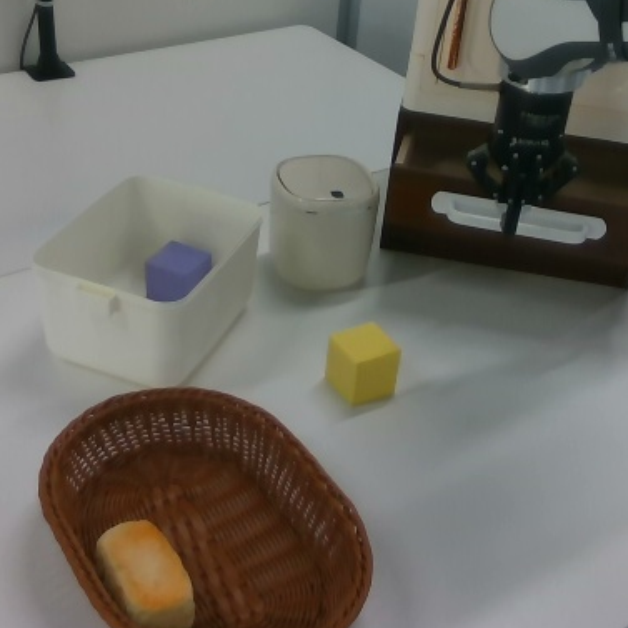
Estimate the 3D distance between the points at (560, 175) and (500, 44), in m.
0.249
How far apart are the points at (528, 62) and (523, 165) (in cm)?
22.5
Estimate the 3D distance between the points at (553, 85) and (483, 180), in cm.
13.6
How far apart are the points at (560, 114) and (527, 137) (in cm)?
4.0
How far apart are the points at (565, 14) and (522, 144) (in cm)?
25.8
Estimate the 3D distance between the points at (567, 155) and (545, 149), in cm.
2.9
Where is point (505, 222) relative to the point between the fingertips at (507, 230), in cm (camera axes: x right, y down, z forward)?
-0.5, -0.8, -1.8
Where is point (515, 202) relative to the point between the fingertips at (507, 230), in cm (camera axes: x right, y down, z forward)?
0.6, -3.0, -1.9
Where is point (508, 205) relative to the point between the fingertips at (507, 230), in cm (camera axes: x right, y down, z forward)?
-0.4, -2.6, -3.1
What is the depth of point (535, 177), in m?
1.086
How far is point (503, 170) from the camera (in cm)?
108.8
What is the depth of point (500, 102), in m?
1.052
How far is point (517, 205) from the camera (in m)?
1.117
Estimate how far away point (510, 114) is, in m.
1.038
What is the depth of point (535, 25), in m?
0.846
